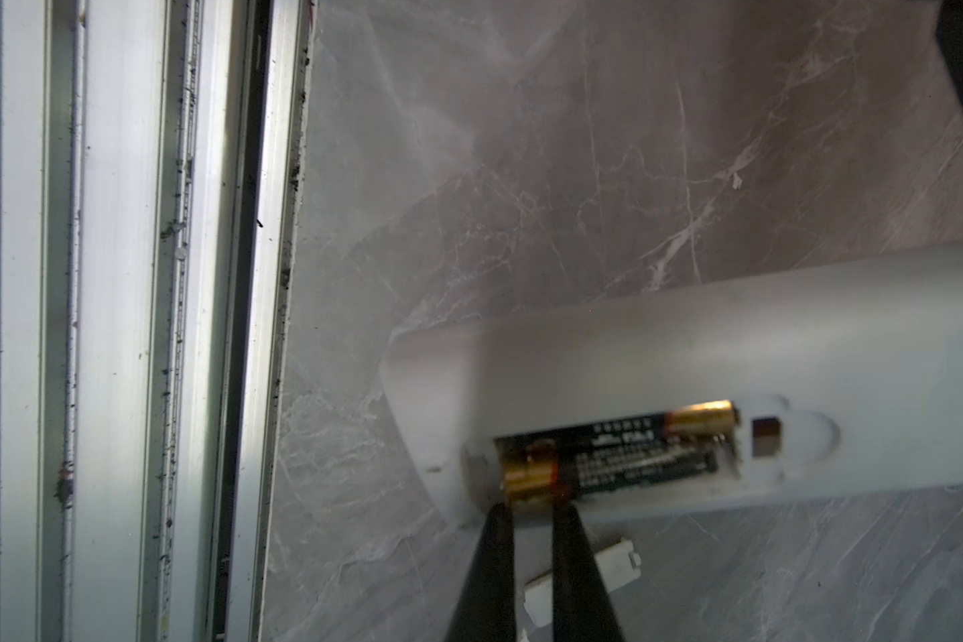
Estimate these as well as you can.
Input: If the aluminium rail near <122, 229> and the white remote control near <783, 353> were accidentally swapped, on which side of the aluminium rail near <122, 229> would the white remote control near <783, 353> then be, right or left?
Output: left
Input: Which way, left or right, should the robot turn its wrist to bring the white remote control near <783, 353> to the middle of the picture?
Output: right
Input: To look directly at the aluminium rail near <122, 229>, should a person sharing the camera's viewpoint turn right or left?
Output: left
